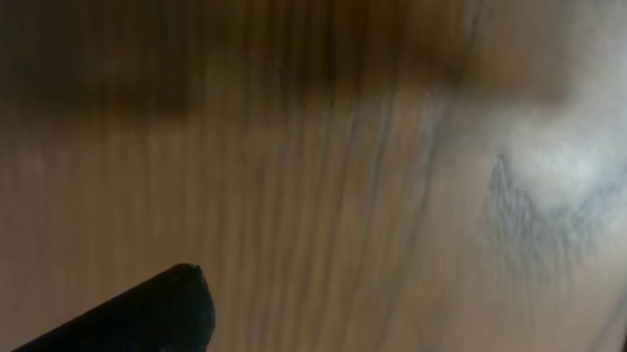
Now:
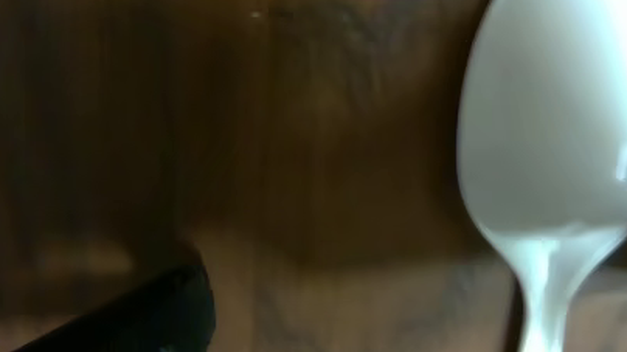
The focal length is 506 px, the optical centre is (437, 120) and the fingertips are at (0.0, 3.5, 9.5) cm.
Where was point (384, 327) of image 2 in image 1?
[582, 189]
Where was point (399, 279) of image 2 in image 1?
[601, 149]
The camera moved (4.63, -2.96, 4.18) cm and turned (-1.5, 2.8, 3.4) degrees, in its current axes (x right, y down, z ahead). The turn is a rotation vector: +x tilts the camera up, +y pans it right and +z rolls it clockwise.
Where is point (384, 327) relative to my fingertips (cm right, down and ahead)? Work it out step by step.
Match in image 1: (582, 189)
Lens distortion: small
With the camera's turn undone = (582, 189) rotated by (1.5, -2.8, -3.4) degrees = (559, 167)
Parallax in x = 559 - 384 = 175 px
Pixels from centre = 559 - 437 = 122 px
Depth = (focal length · move right - pixels from centre · move ahead) / parallax = (506 · 4.63 - 122 · 4.18) / 175 = (2342.78 - 509.96) / 175 = 1832.82 / 175 = 10.5 cm
Right of the camera = (x - centre x) · depth / focal length = (384 - 437) · 10.5 / 506 = -1.1 cm
Down from the camera = (y - centre y) · depth / focal length = (327 - 120) · 10.5 / 506 = 4.3 cm
From the fingertips = (right, down, depth) - fingertips = (-1.1, 4.3, 10.5) - (0.0, 3.5, 9.5) = (-1.1, 0.8, 1.0) cm
Between the fingers? maybe
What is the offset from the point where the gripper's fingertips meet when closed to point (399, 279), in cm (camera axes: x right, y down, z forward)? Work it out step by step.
Match in image 1: (601, 149)
Lens distortion: small
With the camera's turn undone = (601, 149) rotated by (1.5, -2.8, -3.4) degrees = (575, 127)
Parallax in x = 575 - 399 = 176 px
Pixels from centre = 575 - 437 = 138 px
Depth = (focal length · move right - pixels from centre · move ahead) / parallax = (506 · 4.63 - 138 · 4.18) / 176 = (2342.78 - 576.84) / 176 = 1765.94 / 176 = 10.0 cm
Right of the camera = (x - centre x) · depth / focal length = (399 - 437) · 10.0 / 506 = -0.8 cm
Down from the camera = (y - centre y) · depth / focal length = (279 - 120) · 10.0 / 506 = 3.1 cm
From the fingertips = (right, down, depth) - fingertips = (-0.8, 3.1, 10.0) - (0.0, 3.5, 9.5) = (-0.8, -0.4, 0.5) cm
Between the fingers? maybe
